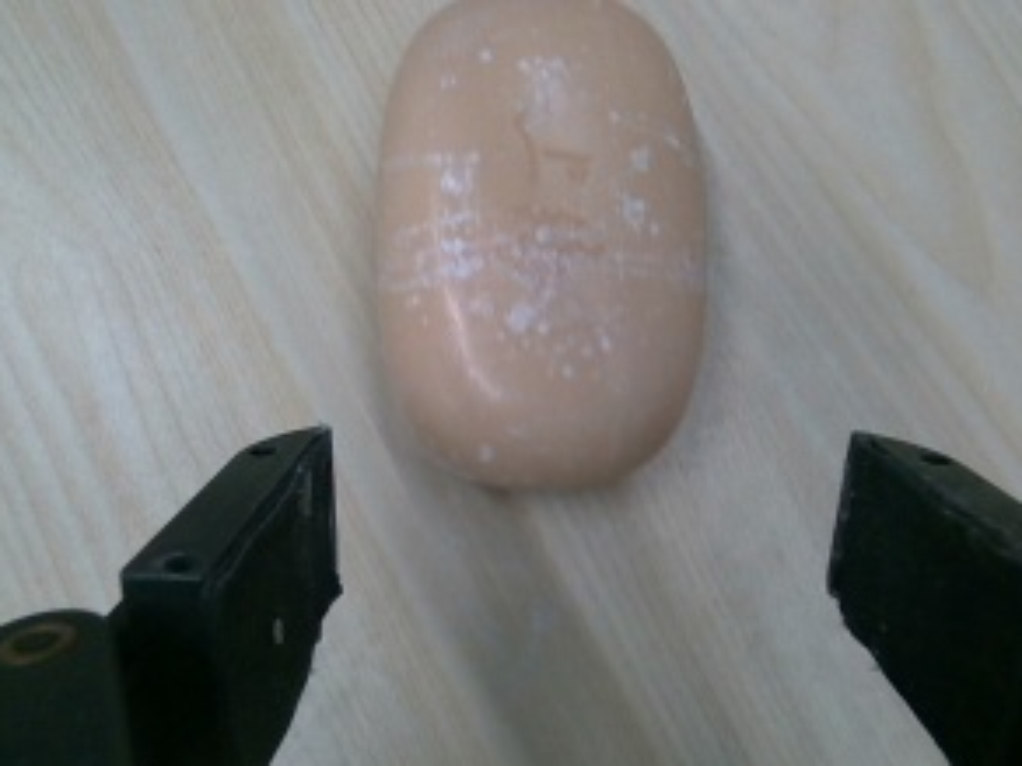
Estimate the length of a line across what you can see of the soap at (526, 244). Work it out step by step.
Real span: about 5.6 cm
Opposite edges: (376, 244), (705, 244)
Span in pixels = 705 - 376 = 329 px
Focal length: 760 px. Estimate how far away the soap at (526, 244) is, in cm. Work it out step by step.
Depth = focal length * real span / span in pixels = 760 * 5.6 / 329 = 12.9 cm
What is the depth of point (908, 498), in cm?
8.2
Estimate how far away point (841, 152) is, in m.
0.158
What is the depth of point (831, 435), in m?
0.151
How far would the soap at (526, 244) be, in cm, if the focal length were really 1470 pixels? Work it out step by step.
Depth = focal length * real span / span in pixels = 1470 * 5.6 / 329 = 25.0 cm
